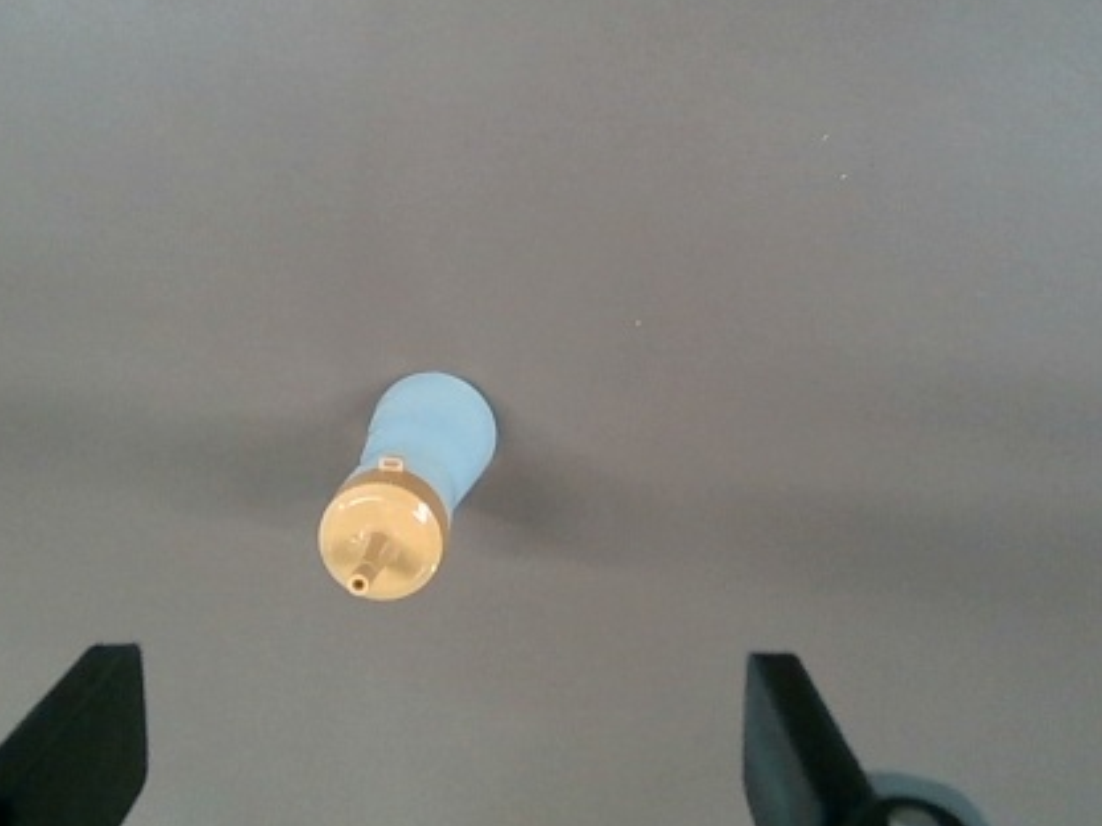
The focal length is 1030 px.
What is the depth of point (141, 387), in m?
0.592
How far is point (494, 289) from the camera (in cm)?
56.9
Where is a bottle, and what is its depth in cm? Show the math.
Position in the image: (427, 448)
Endpoints: (360, 463), (455, 510)
Span in pixels = √((455 - 360)² + (510 - 463)²) = 106 px
Physical span ≈ 4.6 cm
Depth = focal length × physical span / span in pixels = 1030 × 4.6 / 106 = 44.7 cm
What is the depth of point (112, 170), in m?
0.570
